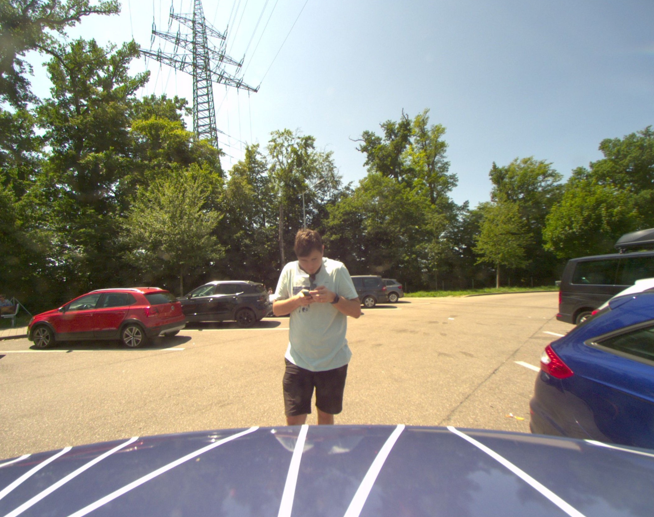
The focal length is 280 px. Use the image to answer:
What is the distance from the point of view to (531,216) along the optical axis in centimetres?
3902

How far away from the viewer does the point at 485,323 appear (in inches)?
393

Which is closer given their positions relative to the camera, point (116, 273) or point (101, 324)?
point (101, 324)

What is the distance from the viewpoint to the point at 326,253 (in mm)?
26818

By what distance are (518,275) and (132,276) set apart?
4293 cm

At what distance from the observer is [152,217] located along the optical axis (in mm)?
15908

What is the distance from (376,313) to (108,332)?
10.3 meters

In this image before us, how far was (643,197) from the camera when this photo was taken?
1903 inches

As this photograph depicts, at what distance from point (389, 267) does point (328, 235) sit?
8379 mm

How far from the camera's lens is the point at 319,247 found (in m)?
27.8

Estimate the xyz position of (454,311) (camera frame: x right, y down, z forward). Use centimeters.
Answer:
(582, 249, 1334)

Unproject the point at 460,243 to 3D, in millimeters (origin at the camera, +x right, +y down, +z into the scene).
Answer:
(16109, -1721, 36094)

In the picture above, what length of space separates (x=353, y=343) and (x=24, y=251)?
16215 millimetres

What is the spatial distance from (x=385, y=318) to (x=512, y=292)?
17.1 m

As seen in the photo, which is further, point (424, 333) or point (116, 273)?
point (116, 273)

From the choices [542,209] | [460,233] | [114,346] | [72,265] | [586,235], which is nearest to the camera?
[114,346]

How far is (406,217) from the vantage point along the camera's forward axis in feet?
102

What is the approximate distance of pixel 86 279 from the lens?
17928mm

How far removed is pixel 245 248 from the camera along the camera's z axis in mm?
22669

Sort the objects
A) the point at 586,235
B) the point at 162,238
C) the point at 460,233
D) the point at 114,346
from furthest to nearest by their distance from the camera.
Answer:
the point at 460,233 → the point at 586,235 → the point at 162,238 → the point at 114,346

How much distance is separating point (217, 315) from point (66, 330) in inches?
152

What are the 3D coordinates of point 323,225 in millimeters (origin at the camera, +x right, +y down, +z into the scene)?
(-455, -3209, 28502)

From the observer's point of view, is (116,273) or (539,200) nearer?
(116,273)
